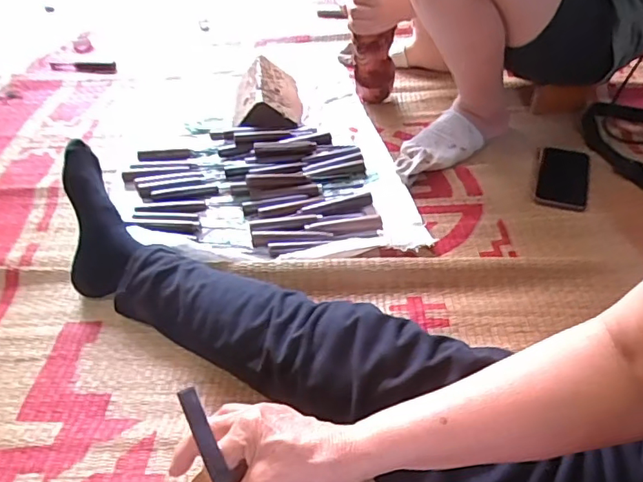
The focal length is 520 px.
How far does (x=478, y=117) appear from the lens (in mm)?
880

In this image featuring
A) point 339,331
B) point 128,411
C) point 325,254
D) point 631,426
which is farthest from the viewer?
point 325,254

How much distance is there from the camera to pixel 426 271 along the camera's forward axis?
0.679 meters

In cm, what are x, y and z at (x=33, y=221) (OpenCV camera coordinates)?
(-44.9, -3.0, 81.0)

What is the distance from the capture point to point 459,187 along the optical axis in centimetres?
85.0

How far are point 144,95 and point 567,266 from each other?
0.872 meters

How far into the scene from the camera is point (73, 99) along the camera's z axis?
1.087 m

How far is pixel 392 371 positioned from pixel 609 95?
78.2 cm

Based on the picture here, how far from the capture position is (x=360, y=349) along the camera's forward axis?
48.5cm

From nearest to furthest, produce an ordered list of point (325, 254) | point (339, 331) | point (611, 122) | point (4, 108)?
point (339, 331) → point (325, 254) → point (611, 122) → point (4, 108)

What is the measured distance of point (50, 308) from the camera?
2.243 feet

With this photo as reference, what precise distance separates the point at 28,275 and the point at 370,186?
518 mm

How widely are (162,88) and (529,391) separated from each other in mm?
961

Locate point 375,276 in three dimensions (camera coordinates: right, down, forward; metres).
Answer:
(0.071, 0.047, 0.682)

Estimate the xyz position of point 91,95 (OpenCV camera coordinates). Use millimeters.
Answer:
(-487, -310, 1100)

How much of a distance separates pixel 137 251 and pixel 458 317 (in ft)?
1.354

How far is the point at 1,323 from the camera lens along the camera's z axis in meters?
0.667

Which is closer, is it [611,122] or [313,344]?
[313,344]

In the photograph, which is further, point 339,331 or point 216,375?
point 216,375

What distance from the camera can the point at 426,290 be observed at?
2.201 ft

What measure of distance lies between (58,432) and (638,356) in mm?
552

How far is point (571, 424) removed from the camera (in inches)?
13.50
